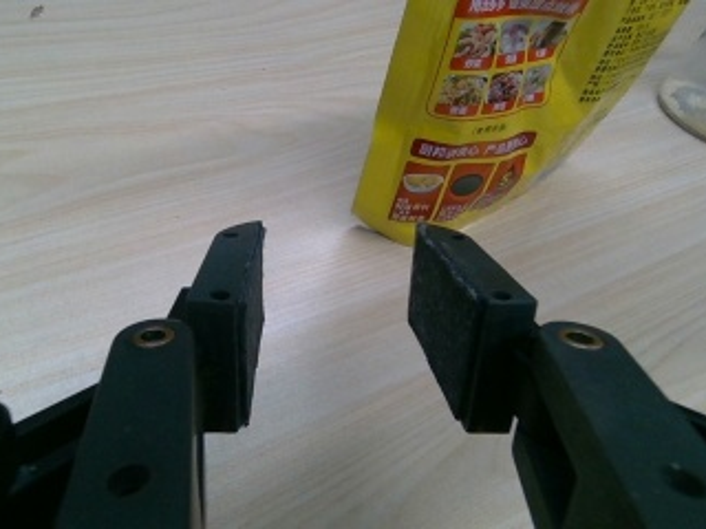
Which is the more distant of the spot at pixel (x=279, y=455) and the spot at pixel (x=100, y=131)?
The spot at pixel (x=100, y=131)
What is the depth value of the spot at pixel (x=682, y=333)? Measure in centimetres.
19.9 cm
Does the spot at pixel (x=455, y=349) lie farther from the camera than the spot at pixel (x=651, y=336)? Yes or no?
No
Please compute the straight-line distance between the spot at pixel (x=662, y=214) and the spot at pixel (x=682, y=333). Measure in centimetres.
7.4 cm
Depth reading at the spot at pixel (x=660, y=239)? Measure in centimetres.
23.5 cm
Is the spot at pixel (x=662, y=214) more than 12 cm from where the picture was taken? Yes or no?
Yes
Calculate the distance from the spot at pixel (x=279, y=455) to the spot at pixel (x=455, y=349). Measure in centimetres.
7.2 cm
